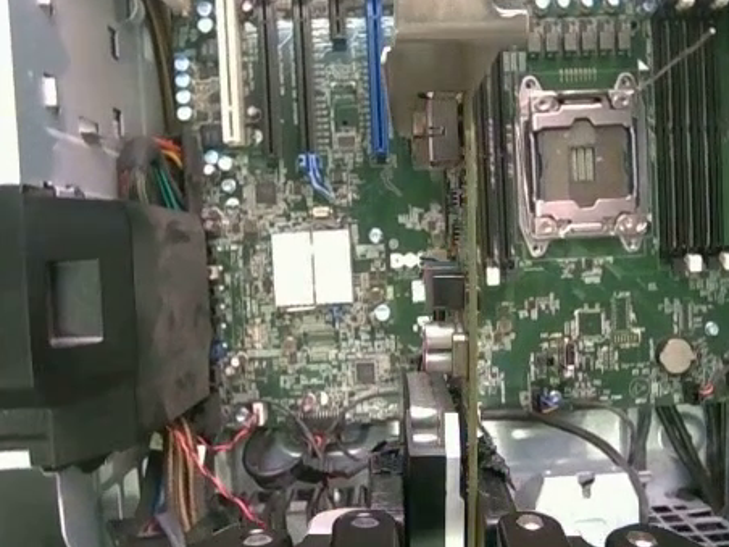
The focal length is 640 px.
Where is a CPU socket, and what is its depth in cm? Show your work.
Location: (579, 142)
Opposite edges: (577, 91), (584, 236)
Apparent span = sqrt((584 - 577)^2 + (236 - 91)^2) = 145 px
Physical span: about 8.3 cm
Depth = focal length * physical span / apparent span = 640 * 8.3 / 145 = 36.6 cm
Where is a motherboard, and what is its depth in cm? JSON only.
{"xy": [605, 239], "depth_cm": 36.9}
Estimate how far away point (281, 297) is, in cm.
36.0
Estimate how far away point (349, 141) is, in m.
0.363
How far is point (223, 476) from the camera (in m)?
0.358
